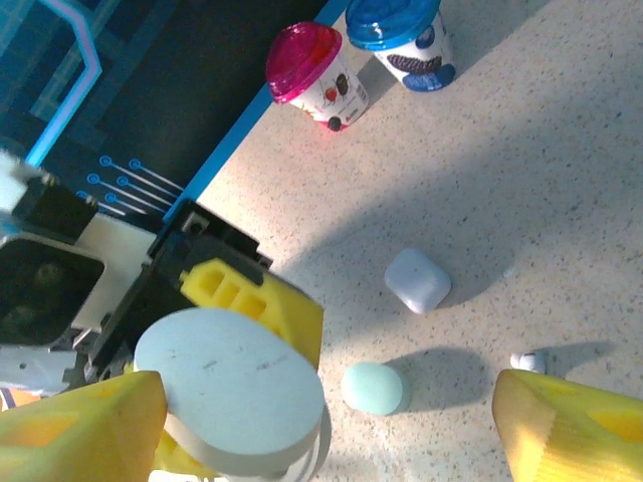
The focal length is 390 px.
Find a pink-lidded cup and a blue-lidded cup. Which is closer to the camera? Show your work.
Pink-lidded cup: at (308, 75), depth ~ 41.5 cm
Blue-lidded cup: at (403, 30), depth ~ 35.5 cm
Compare the depths: 35.5 < 41.5
Closer: blue-lidded cup
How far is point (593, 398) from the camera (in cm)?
7.3
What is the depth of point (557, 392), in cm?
7.7
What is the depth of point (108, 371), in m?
0.17
